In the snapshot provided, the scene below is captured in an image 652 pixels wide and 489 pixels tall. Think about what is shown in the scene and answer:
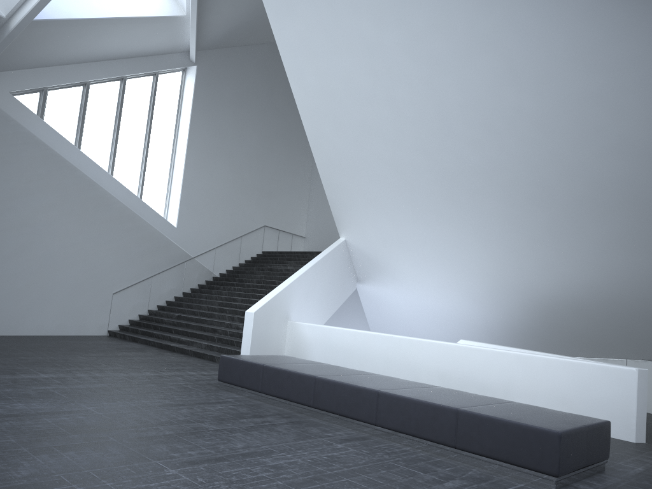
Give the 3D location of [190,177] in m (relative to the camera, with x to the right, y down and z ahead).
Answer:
(-4.81, -2.37, 20.08)

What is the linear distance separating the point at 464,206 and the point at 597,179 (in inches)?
133

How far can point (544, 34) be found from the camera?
8.48 metres

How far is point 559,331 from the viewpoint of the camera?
13.5 metres

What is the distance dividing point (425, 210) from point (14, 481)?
36.0 feet

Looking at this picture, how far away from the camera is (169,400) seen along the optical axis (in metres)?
8.13

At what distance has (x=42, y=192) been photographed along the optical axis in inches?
595

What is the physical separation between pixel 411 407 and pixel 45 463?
12.9 feet

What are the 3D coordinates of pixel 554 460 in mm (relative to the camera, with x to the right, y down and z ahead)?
(2241, 2116, 5545)

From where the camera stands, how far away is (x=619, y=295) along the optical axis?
1125 centimetres

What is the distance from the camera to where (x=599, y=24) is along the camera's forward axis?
7823 mm

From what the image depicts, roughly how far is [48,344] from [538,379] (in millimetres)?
10924

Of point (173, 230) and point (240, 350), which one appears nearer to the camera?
point (240, 350)

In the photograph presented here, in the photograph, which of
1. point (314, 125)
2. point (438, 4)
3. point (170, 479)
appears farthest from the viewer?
point (314, 125)

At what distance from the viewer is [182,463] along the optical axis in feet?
17.1

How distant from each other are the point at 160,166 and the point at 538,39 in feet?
46.7

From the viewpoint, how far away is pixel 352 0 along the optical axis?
10665 mm

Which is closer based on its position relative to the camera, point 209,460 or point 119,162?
point 209,460

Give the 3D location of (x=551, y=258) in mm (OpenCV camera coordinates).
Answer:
(4743, 302, 11898)

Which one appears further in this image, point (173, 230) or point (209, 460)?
point (173, 230)

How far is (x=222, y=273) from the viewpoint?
2147 cm

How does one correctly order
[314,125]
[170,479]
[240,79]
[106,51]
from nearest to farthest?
[170,479]
[314,125]
[106,51]
[240,79]

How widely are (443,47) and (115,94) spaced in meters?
11.8
